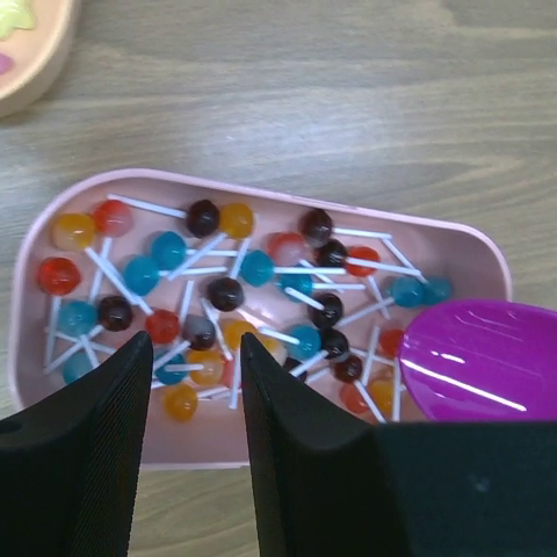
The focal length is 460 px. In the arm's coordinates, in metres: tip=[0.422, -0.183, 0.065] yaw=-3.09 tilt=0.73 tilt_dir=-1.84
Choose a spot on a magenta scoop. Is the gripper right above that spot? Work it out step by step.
Magenta scoop: pixel (482, 360)
Spot straight below the gripper: (174, 316)
Offset right in the picture ≈ 0.109 m
Offset up in the picture ≈ -0.015 m
Picture right, in the arm's axes = (cos(yaw), sin(yaw)) = (cos(-3.09), sin(-3.09)) = (-0.999, -0.052)
Picture up, in the arm's axes = (-sin(yaw), cos(yaw)) = (0.052, -0.999)
Move = offset right × picture right + offset up × picture up = 0.109 × (-0.999, -0.052) + (-0.015) × (0.052, -0.999) = (-0.110, 0.009) m
Target = tip + move = (0.422, -0.183) + (-0.110, 0.009) = (0.312, -0.174) m
Distance to move = √((-0.110)² + 0.009²) = 0.110 m
Lined up (within 0.02 m)? 0.110 ≥ 0.02, so no
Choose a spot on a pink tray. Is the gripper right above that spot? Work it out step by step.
Pink tray: pixel (450, 250)
Spot straight below the gripper: (174, 316)
Offset right in the picture ≈ 0.128 m
Offset up in the picture ≈ 0.022 m
Picture right, in the arm's axes = (cos(yaw), sin(yaw)) = (cos(-3.09), sin(-3.09)) = (-0.999, -0.052)
Picture up, in the arm's axes = (-sin(yaw), cos(yaw)) = (0.052, -0.999)
Move = offset right × picture right + offset up × picture up = 0.128 × (-0.999, -0.052) + 0.022 × (0.052, -0.999) = (-0.127, -0.029) m
Target = tip + move = (0.422, -0.183) + (-0.127, -0.029) = (0.295, -0.212) m
Distance to move = √((-0.127)² + (-0.029)²) = 0.130 m
Lined up (within 0.02 m)? 0.130 ≥ 0.02, so no
